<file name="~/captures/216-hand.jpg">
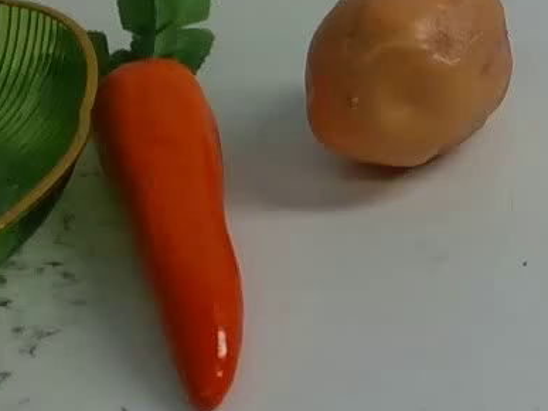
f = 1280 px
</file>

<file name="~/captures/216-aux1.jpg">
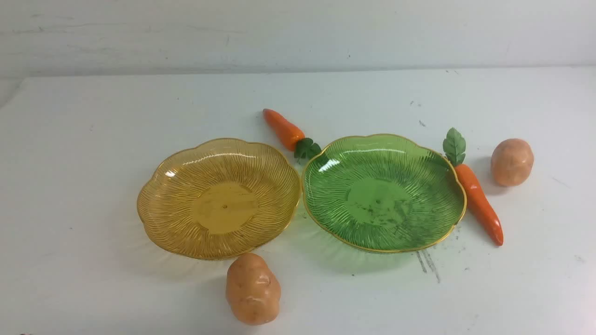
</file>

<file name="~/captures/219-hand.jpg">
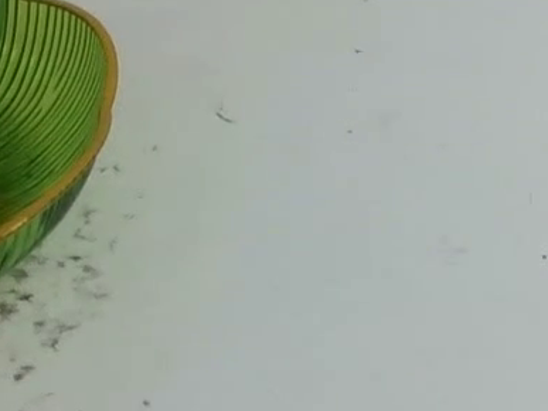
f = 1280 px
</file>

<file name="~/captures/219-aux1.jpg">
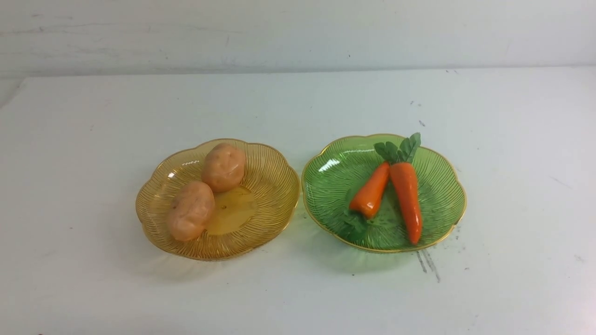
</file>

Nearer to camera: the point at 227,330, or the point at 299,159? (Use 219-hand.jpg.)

the point at 227,330

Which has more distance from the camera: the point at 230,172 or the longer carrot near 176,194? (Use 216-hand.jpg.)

the point at 230,172

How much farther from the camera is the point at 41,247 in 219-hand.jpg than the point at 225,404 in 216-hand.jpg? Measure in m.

0.066 m

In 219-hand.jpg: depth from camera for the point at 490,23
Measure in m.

0.535 m

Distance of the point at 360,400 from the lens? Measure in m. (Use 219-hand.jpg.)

0.346 m

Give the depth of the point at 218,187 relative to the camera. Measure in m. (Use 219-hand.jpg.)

0.440 m

